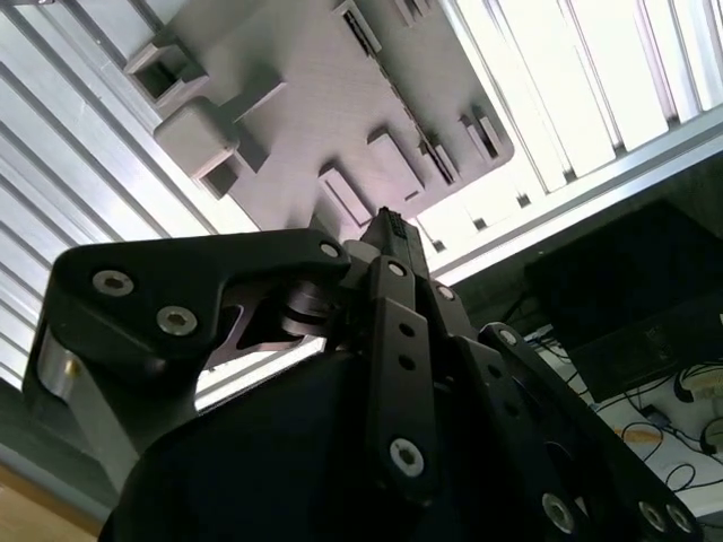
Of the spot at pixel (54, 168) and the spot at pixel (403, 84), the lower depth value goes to the spot at pixel (403, 84).
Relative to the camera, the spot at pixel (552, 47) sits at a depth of 30.7 cm.
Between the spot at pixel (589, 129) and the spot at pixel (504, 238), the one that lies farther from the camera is the spot at pixel (504, 238).
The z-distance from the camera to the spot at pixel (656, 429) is 142.3 cm.
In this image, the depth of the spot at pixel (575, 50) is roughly 30.7 cm.
